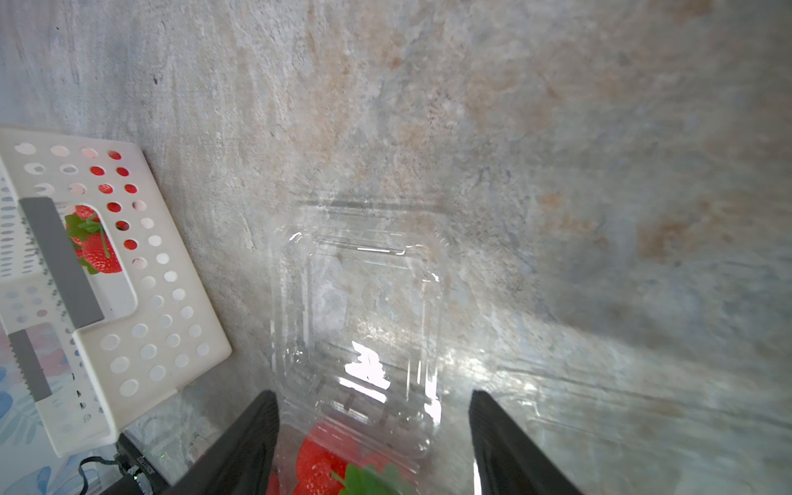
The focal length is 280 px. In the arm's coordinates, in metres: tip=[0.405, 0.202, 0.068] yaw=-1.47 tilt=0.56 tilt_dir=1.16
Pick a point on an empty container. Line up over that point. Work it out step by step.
Empty container: pixel (355, 299)
Where the gripper would land: (431, 334)
Error right in the image ≈ -0.046 m
Error up in the image ≈ 0.009 m
Image right, in the arm's axes = (cos(yaw), sin(yaw)) = (cos(-1.47), sin(-1.47)) = (0.101, -0.995)
Image up, in the arm's axes = (-sin(yaw), cos(yaw)) = (0.995, 0.101)
Move = error right · image right + error up · image up = -0.046 · (0.101, -0.995) + 0.009 · (0.995, 0.101) = (0.004, 0.047) m
New position = tip + move = (0.405, 0.202) + (0.004, 0.047) = (0.409, 0.249) m
Distance to move = √(0.004² + 0.047²) = 0.047 m
Lined up before the move (within 0.02 m)? 0.047 ≥ 0.02, so no
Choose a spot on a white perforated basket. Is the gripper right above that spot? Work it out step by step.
White perforated basket: pixel (140, 326)
Where the gripper would land: (431, 334)
Error right in the image ≈ -0.189 m
Error up in the image ≈ -0.019 m, ignoring height (the point only appears above the landing spot because of the viewpoint)
Image right, in the arm's axes = (cos(yaw), sin(yaw)) = (cos(-1.47), sin(-1.47)) = (0.101, -0.995)
Image up, in the arm's axes = (-sin(yaw), cos(yaw)) = (0.995, 0.101)
Move = error right · image right + error up · image up = -0.189 · (0.101, -0.995) + (-0.019) · (0.995, 0.101) = (-0.038, 0.186) m
New position = tip + move = (0.405, 0.202) + (-0.038, 0.186) = (0.367, 0.388) m
Distance to move = √((-0.038)² + 0.186²) = 0.190 m
Lined up (within 0.02 m)? 0.190 ≥ 0.02, so no
